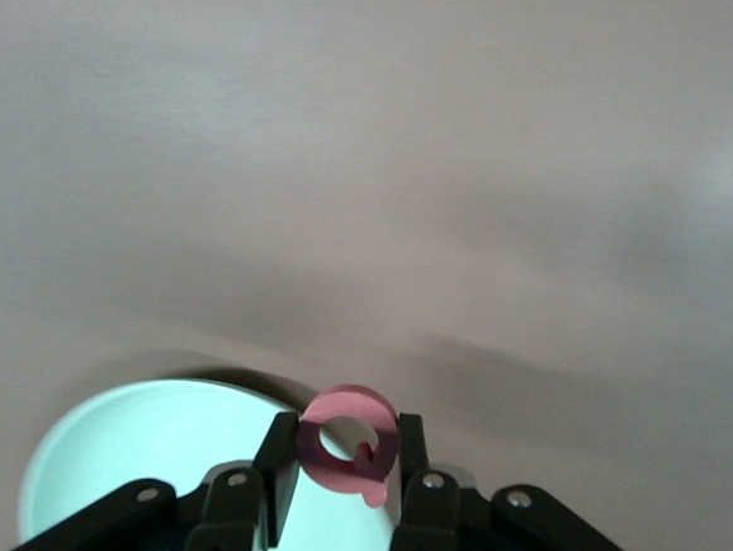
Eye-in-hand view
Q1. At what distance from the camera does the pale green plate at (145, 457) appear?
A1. 11 in

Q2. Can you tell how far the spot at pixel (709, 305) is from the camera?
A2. 9 in

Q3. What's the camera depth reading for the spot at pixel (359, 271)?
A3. 9 in

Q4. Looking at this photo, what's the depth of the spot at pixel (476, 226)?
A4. 9 in

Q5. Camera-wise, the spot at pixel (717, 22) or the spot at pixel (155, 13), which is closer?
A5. the spot at pixel (717, 22)

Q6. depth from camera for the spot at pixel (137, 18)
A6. 9 in

